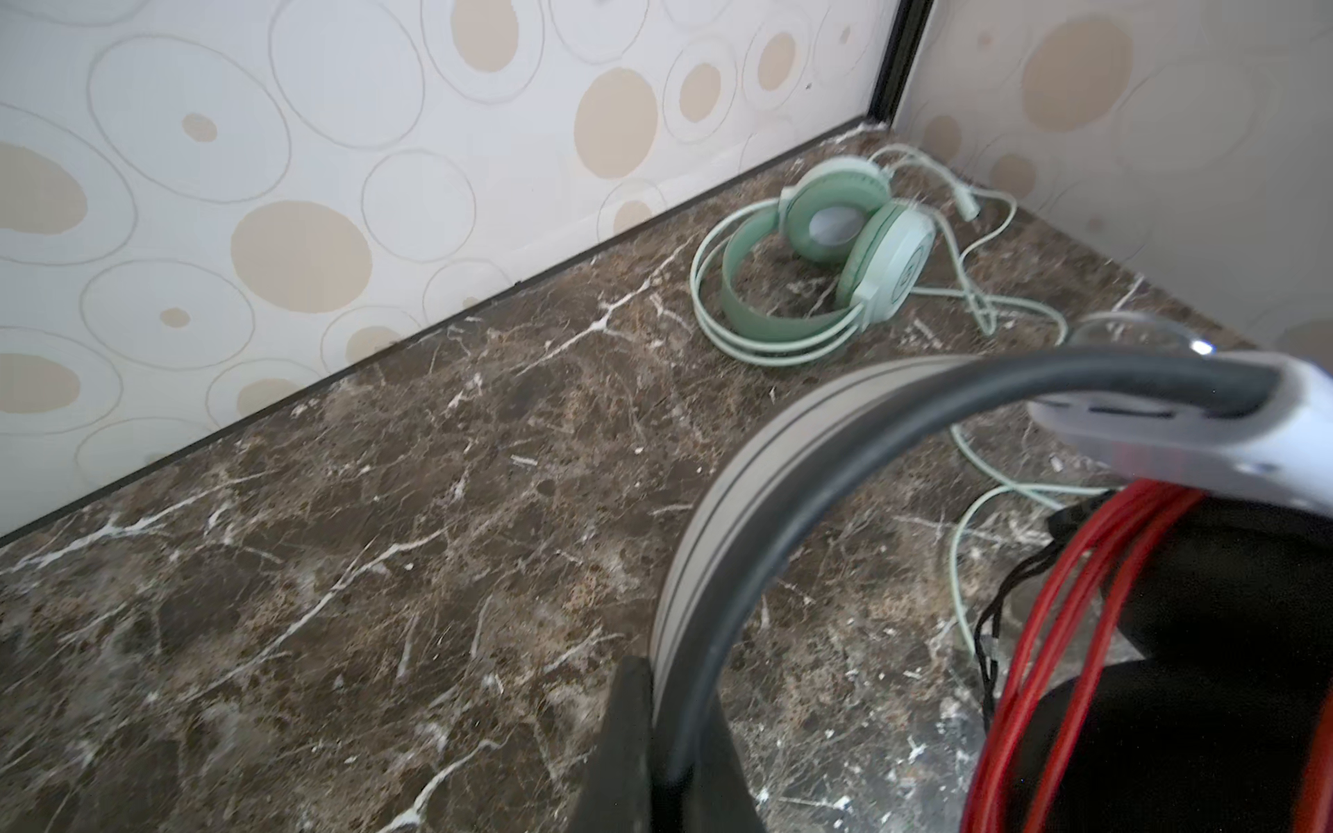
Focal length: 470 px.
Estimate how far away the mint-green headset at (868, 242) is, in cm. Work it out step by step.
Real size ≈ 15.1 cm
Opposite edges: (858, 157), (879, 321)
Apparent size = √((879 − 858)² + (321 − 157)²) = 165 px
Depth = focal length × real size ÷ apparent size = 470 × 15.1 ÷ 165 = 43.0 cm
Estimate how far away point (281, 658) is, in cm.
34.8
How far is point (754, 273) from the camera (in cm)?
52.3
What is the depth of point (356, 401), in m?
0.46
